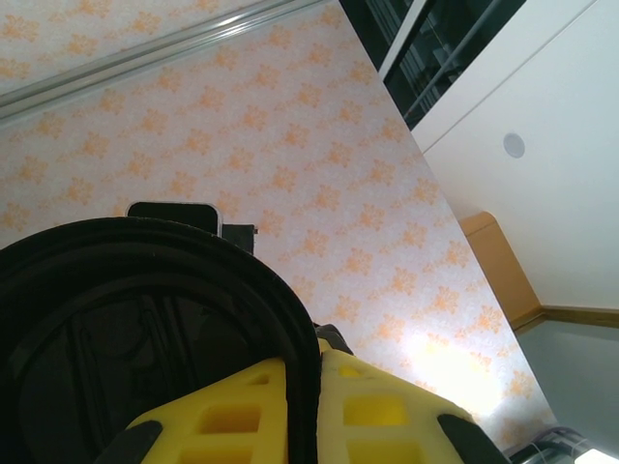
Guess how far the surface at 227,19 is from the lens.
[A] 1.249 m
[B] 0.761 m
[B] 0.761 m
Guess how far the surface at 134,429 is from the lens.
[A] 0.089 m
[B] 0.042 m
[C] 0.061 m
[C] 0.061 m
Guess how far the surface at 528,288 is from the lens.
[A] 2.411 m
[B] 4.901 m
[A] 2.411 m
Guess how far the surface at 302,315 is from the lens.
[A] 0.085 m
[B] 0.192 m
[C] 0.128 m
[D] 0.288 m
[A] 0.085 m
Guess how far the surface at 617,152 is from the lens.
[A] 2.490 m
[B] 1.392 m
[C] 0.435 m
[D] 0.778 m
[B] 1.392 m
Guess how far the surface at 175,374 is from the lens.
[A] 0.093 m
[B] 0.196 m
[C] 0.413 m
[A] 0.093 m
